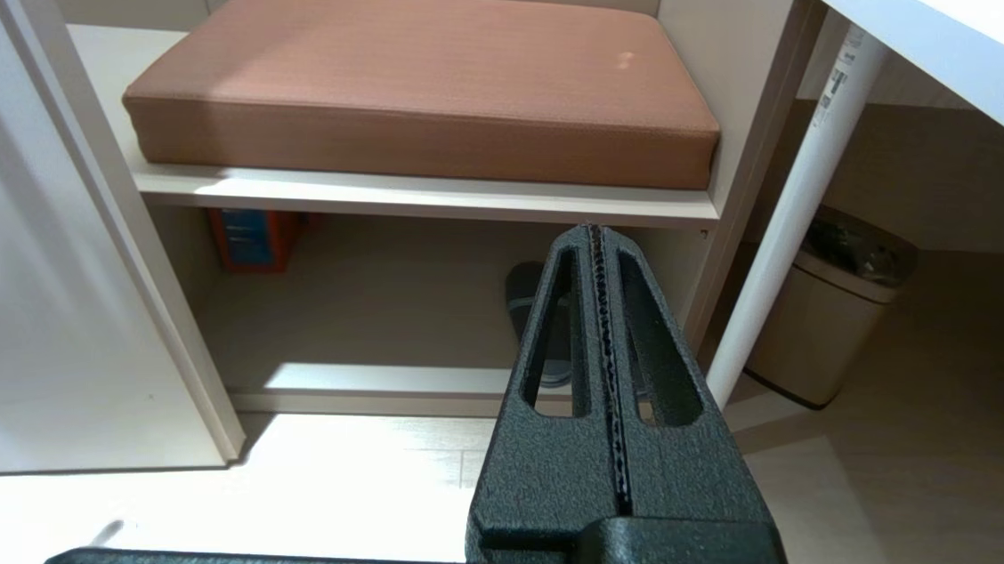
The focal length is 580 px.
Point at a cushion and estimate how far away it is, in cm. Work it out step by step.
Location: (339, 79)
Edges: (147, 69), (700, 97)
Apparent span = √((700 − 147)² + (97 − 69)²) = 554 px
Physical span ≈ 64.9 cm
Distance from the camera = focal length × physical span / apparent span = 580 × 64.9 / 554 = 67.9 cm
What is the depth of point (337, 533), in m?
0.772
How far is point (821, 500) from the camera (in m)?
0.862
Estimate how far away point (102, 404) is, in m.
0.714
